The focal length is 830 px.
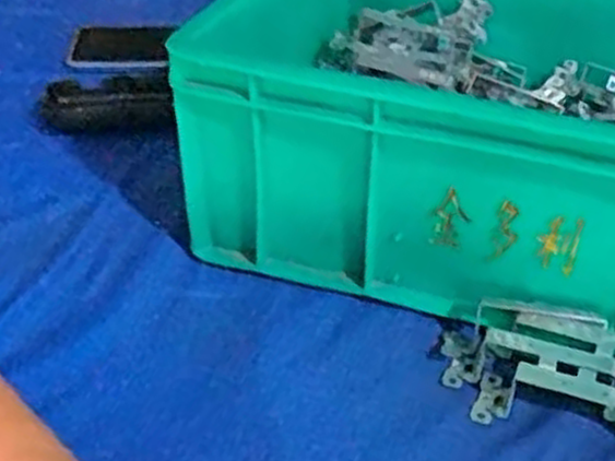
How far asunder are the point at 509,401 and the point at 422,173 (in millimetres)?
130

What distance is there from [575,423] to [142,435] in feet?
0.777

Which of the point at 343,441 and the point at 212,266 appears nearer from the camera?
the point at 343,441

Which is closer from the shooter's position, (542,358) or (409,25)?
(542,358)

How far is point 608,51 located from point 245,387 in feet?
1.251

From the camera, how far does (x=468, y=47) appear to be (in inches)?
25.32

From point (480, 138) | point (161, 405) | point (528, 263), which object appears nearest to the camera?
point (480, 138)

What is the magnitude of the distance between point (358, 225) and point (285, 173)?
5.1 centimetres

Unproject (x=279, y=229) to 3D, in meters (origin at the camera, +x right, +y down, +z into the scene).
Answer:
(-0.015, -0.001, 0.506)

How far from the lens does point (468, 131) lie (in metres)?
0.413

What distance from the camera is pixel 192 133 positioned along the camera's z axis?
0.489 meters

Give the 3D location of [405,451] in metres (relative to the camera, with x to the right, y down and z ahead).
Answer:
(0.053, 0.116, 0.448)

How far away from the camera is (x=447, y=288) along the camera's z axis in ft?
1.583

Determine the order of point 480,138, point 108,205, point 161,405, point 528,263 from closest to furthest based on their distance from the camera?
point 480,138
point 528,263
point 161,405
point 108,205

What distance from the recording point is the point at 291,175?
47.8 centimetres

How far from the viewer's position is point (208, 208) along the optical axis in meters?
0.519

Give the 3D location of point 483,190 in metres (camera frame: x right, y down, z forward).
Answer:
(0.094, -0.021, 0.435)

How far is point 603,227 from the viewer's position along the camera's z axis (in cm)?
42.4

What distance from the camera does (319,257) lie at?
0.507 m

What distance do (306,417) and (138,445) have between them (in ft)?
0.306

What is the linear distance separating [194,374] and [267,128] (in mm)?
150

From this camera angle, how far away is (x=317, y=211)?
1.598 ft

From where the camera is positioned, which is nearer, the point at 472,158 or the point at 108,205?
the point at 472,158
